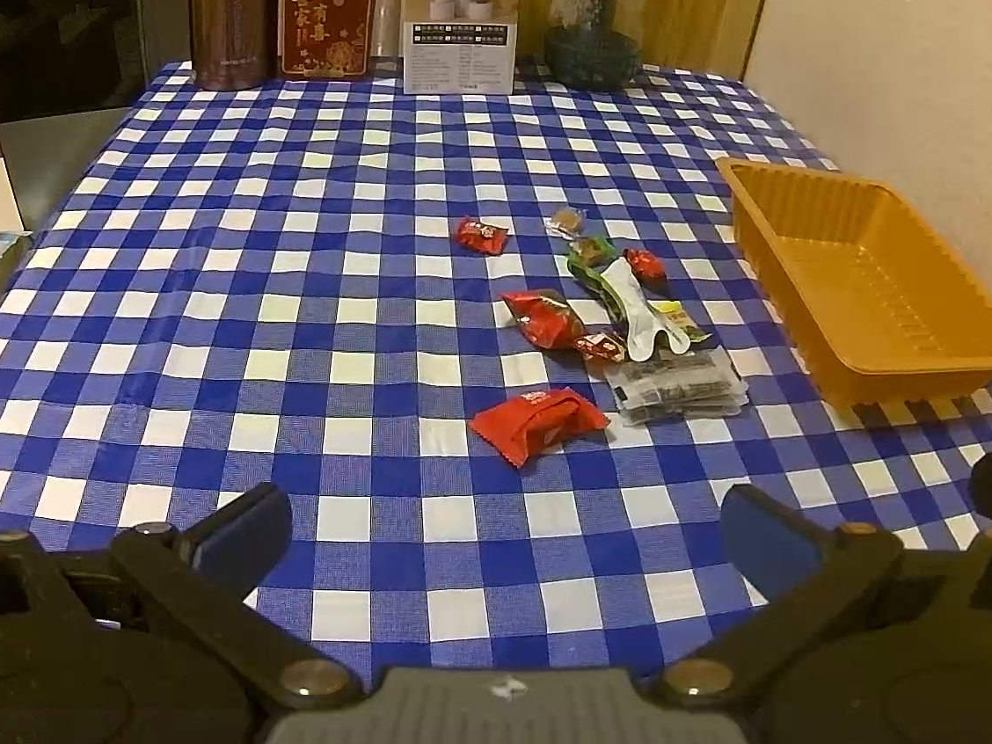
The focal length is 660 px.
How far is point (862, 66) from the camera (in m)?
0.681
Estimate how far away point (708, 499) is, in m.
0.360
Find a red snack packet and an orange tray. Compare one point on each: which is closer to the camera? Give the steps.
Red snack packet: at (531, 422), depth ~ 36.4 cm
Orange tray: at (883, 315), depth ~ 52.1 cm
Comparison: 36.4 < 52.1
Closer to the camera: red snack packet
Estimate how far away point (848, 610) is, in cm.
7.0
